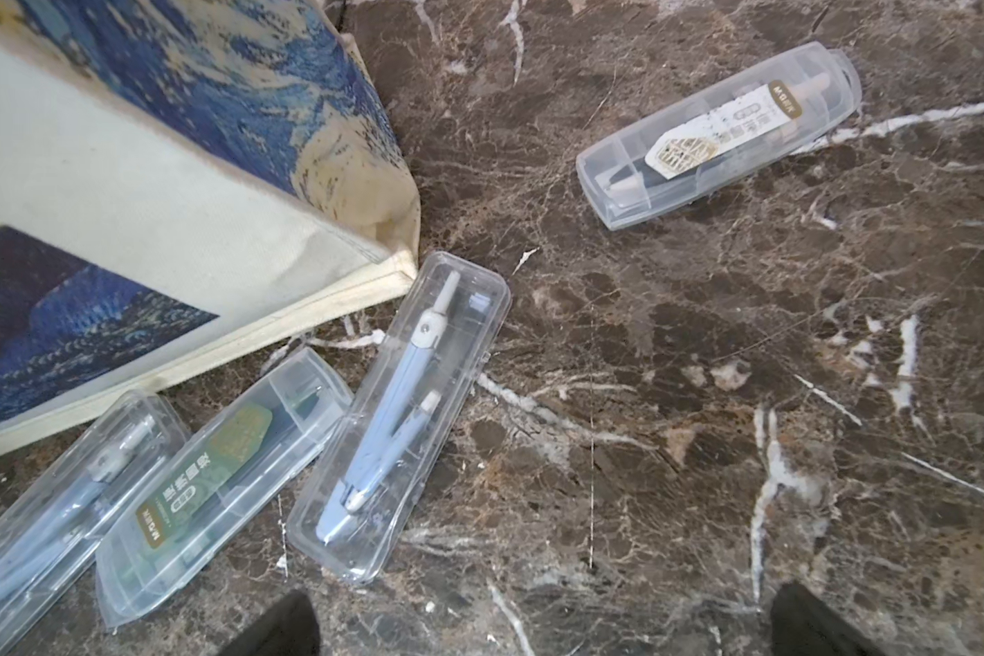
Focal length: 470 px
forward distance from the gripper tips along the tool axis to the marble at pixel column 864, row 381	10.7 cm
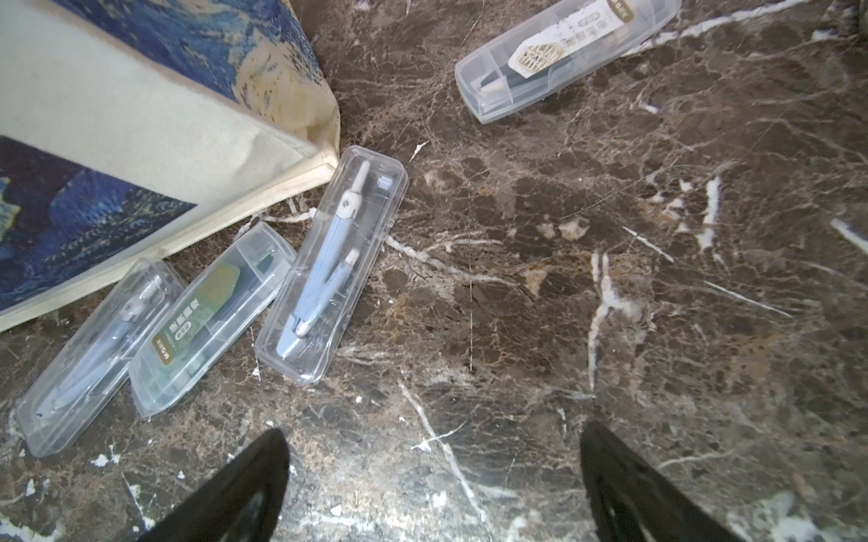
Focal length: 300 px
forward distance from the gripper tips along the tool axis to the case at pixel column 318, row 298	9.6 cm
